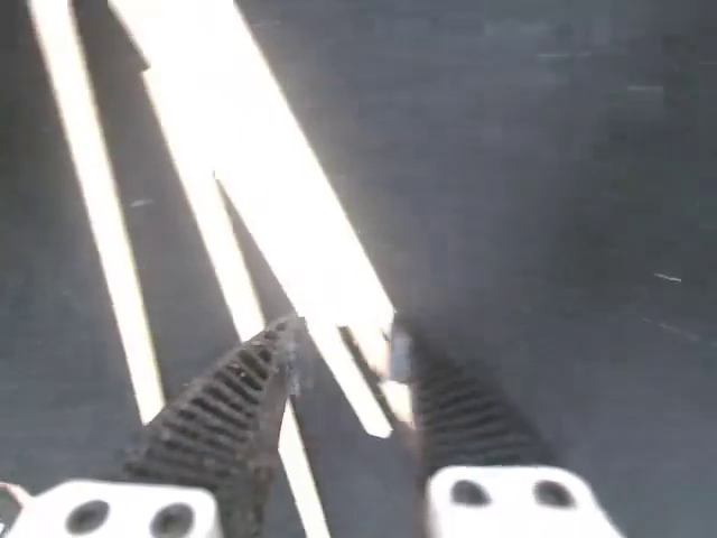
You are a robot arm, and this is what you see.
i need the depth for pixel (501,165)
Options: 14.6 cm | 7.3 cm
14.6 cm

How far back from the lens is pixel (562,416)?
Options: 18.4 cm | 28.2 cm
18.4 cm

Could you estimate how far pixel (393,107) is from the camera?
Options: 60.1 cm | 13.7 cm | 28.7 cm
13.7 cm

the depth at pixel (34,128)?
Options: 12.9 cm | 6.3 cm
12.9 cm

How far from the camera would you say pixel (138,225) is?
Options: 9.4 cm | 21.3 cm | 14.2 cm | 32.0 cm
14.2 cm

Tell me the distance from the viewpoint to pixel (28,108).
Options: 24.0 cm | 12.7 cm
12.7 cm

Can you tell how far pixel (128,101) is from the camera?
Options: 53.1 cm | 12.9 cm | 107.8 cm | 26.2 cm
12.9 cm

